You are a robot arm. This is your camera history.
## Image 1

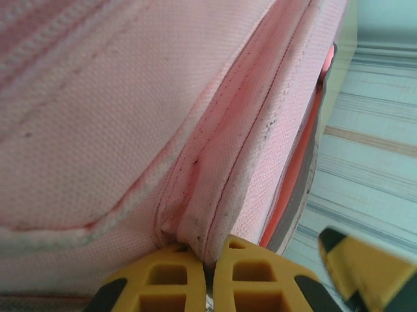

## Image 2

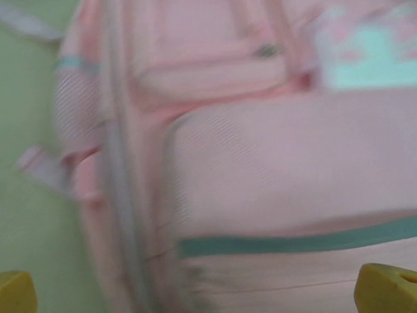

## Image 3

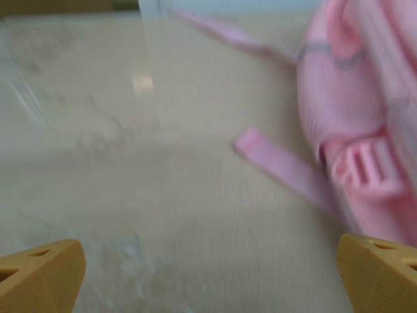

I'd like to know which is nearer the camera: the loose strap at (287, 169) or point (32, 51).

the loose strap at (287, 169)

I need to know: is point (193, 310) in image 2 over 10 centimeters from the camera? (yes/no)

yes

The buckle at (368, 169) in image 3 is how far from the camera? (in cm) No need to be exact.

14 centimeters

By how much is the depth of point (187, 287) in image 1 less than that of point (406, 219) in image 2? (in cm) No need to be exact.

11 centimeters

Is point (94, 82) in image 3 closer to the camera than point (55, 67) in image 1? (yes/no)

no

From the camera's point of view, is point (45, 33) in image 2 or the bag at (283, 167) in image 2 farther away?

point (45, 33) in image 2

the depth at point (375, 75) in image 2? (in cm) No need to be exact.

23 centimeters

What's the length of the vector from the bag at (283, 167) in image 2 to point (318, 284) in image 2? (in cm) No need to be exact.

6 centimeters

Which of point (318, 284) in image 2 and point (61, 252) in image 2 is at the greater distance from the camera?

point (61, 252) in image 2

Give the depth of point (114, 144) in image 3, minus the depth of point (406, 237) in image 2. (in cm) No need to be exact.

4 centimeters

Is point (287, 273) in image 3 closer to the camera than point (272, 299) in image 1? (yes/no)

no

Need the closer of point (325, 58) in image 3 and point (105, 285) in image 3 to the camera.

point (105, 285) in image 3

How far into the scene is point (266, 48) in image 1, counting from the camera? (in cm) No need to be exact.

7 centimeters

